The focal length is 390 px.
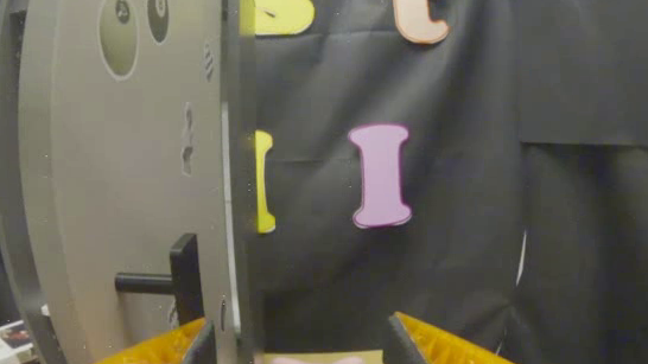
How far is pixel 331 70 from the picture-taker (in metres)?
1.072

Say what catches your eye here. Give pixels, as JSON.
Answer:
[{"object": "shoe cabinet door", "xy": [109, 133]}, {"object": "small printed box", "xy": [6, 347]}, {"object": "dark handle", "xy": [167, 282]}]

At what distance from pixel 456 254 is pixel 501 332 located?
0.398 meters

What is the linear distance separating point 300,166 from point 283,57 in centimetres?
36.6

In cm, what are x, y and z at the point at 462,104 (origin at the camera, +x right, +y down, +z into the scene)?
(42.2, -26.5, 110.8)

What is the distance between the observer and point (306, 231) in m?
1.107

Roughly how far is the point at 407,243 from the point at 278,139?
516 millimetres

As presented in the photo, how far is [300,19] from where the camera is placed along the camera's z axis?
1.047 m

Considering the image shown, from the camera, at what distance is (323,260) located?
1.118m

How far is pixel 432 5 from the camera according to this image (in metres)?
1.072

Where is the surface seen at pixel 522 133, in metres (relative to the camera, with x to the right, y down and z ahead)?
(0.617, -0.171, 1.086)

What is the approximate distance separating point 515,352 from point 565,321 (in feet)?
0.861

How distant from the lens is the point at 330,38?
1.067m

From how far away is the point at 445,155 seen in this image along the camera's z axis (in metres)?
1.112

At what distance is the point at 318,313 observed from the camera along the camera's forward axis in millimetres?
1132
